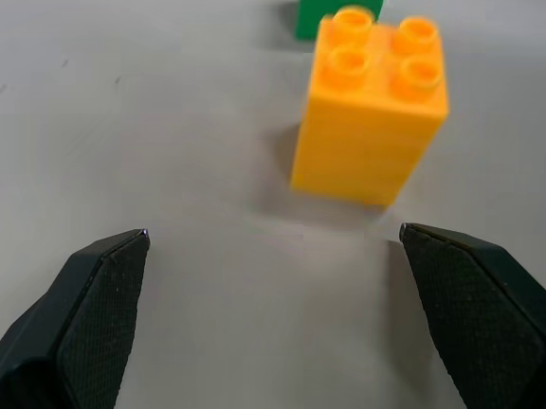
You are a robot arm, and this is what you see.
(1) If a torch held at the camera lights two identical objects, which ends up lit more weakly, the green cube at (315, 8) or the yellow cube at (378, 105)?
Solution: the green cube
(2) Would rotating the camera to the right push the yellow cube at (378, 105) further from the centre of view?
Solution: no
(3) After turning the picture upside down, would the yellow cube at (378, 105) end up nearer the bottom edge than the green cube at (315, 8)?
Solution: no
